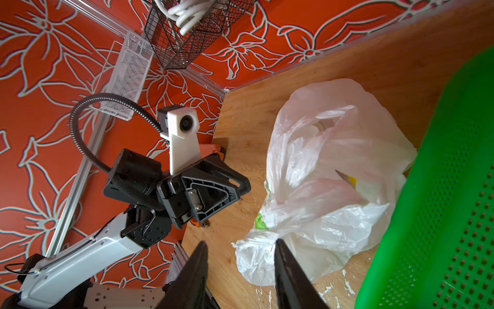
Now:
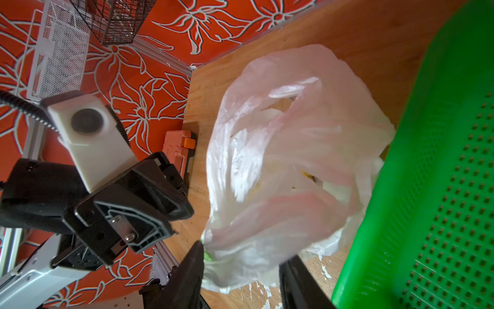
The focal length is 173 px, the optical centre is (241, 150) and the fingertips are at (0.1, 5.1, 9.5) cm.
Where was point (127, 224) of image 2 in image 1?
[197, 198]
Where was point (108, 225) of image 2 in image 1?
[185, 197]
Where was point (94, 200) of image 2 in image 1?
[181, 175]
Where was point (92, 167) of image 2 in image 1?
[179, 155]
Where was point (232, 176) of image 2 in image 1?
[289, 169]
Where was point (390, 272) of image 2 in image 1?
[415, 289]
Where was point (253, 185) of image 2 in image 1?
[308, 174]
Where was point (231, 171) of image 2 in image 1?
[288, 165]
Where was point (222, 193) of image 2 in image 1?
[278, 181]
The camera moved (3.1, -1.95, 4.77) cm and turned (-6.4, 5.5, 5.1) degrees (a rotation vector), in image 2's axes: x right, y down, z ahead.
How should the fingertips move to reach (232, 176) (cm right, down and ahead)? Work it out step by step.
In image 1: (289, 169)
Lens distortion: small
Corrected for the turn = (289, 169) rotated by (6.4, -5.5, -5.1) degrees = (272, 146)
Shift in x = 272 - 232 = 40 px
Pixels from centre = 272 - 241 = 31 px
Depth = (focal length · move right - pixels from centre · move ahead) / shift = (173 · 3.1 - 31 · 4.77) / 40 = (536.3 - 147.87) / 40 = 388.43 / 40 = 9.7 cm
Right of the camera = (x - centre x) · depth / focal length = (232 - 241) · 9.7 / 173 = -0.5 cm
Down from the camera = (y - centre y) · depth / focal length = (176 - 150) · 9.7 / 173 = 1.5 cm
Offset = (right, down, depth) - fingertips = (-0.5, 1.5, 9.7) - (0.1, 5.1, 9.5) = (-0.6, -3.6, 0.2) cm
Between the fingers? no
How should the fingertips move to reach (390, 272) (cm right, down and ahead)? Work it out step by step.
In image 1: (415, 289)
Lens distortion: small
Corrected for the turn = (415, 289) rotated by (6.4, -5.5, -5.1) degrees = (383, 238)
Shift in y = 238 - 272 = -34 px
Pixels from centre = 238 - 150 = 88 px
Depth = (focal length · move down - pixels from centre · move ahead) / shift = (173 · (-1.95) - 88 · 4.77) / (-34) = (-337.35 - 419.76) / (-34) = -757.11 / (-34) = 22.3 cm
Right of the camera ≈ 19.2 cm
Down from the camera ≈ 14.6 cm
Offset = (right, down, depth) - fingertips = (19.2, 14.6, 22.3) - (0.1, 5.1, 9.5) = (19.1, 9.5, 12.8) cm
Between the fingers? no
